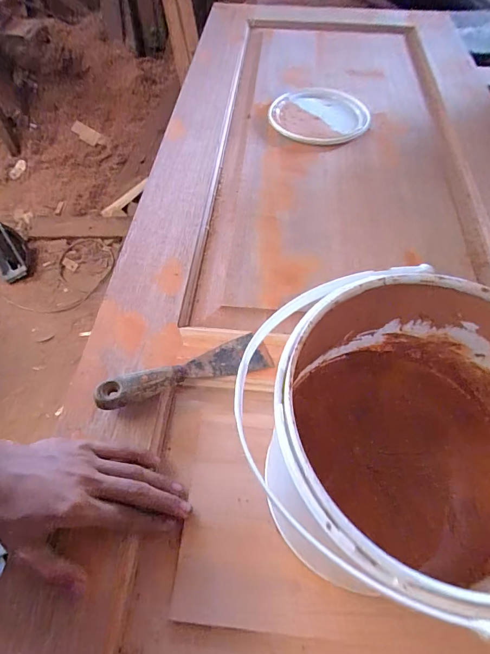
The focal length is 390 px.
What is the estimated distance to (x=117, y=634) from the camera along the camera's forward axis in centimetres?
29.6

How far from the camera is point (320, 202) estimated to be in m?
0.585

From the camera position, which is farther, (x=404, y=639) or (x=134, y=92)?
(x=134, y=92)

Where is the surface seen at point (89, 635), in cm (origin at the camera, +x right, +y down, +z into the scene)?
(-11.8, 23.4, 29.2)

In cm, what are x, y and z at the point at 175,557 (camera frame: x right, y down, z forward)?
(-5.9, 19.7, 32.8)

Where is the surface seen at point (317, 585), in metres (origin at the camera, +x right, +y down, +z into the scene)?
(0.060, 0.212, 0.315)

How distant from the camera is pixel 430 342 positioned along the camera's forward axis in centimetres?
30.5

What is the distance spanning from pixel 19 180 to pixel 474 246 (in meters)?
2.410

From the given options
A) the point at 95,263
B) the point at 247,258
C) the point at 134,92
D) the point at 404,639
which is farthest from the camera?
the point at 134,92

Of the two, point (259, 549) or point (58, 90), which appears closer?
point (259, 549)

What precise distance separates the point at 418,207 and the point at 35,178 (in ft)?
7.291

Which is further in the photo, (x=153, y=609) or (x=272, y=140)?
(x=272, y=140)

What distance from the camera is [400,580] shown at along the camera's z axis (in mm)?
163

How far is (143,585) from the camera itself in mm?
314

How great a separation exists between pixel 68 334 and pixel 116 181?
0.961m

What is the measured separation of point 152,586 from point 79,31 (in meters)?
2.872

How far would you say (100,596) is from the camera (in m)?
0.304

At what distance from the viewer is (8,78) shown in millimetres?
2236

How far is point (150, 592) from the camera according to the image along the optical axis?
312mm

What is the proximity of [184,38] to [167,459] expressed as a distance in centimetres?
205.7

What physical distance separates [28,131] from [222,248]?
2346 millimetres

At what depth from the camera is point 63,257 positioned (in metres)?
1.883

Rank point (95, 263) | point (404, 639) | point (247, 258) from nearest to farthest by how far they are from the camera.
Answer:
point (404, 639) → point (247, 258) → point (95, 263)
